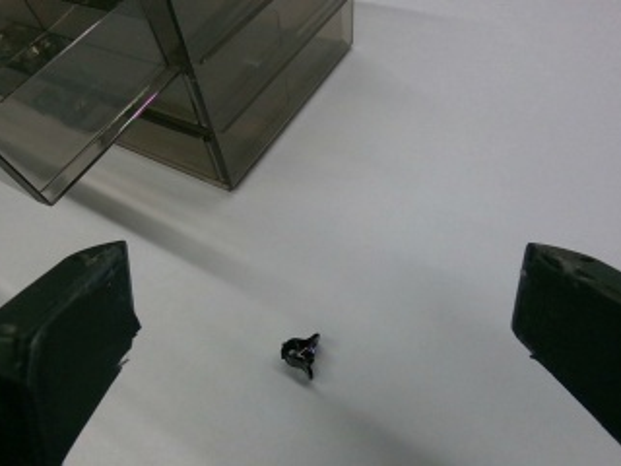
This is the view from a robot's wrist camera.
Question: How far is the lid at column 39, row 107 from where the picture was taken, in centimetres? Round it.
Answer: Its depth is about 11 centimetres.

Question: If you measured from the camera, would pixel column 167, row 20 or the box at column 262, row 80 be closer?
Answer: It's pixel column 167, row 20.

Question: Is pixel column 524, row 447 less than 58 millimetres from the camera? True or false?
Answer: False.

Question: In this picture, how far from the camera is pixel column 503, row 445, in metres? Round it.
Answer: 0.14 metres, roughly.

